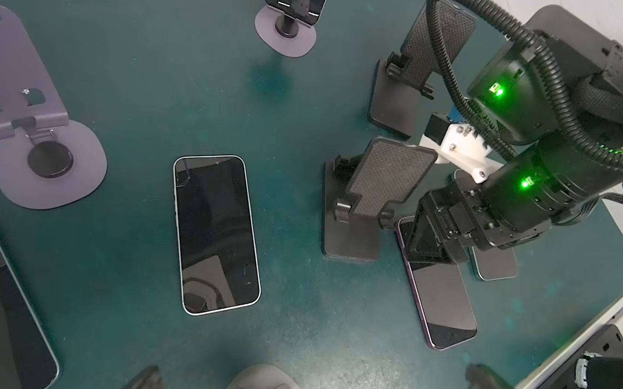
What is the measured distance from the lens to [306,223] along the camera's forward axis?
35.7 centimetres

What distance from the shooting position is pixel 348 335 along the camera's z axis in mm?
327

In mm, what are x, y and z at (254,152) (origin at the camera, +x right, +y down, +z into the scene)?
(-66, -45, 368)

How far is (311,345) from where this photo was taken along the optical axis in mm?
312

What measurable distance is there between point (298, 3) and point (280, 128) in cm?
13.7

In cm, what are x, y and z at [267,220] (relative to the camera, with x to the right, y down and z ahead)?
(-4.7, 2.7, 34.4)

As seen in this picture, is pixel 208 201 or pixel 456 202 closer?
pixel 456 202

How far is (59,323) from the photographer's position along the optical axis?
0.840 ft

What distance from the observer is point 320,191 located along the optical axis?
377 millimetres

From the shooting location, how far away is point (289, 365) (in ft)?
0.981

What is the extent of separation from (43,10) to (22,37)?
7.22 inches

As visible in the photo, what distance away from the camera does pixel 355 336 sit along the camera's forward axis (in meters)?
0.329

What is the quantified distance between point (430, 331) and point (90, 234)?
361mm

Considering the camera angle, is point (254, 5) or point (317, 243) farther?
point (254, 5)

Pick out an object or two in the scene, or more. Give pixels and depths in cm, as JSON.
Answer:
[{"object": "black folding stand", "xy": [391, 170], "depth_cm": 29.6}, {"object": "purple-cased phone", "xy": [442, 291], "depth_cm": 38.0}]

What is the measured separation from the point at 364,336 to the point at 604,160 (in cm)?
24.6

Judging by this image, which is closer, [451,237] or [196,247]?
[451,237]

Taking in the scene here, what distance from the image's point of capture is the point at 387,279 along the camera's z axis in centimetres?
36.4
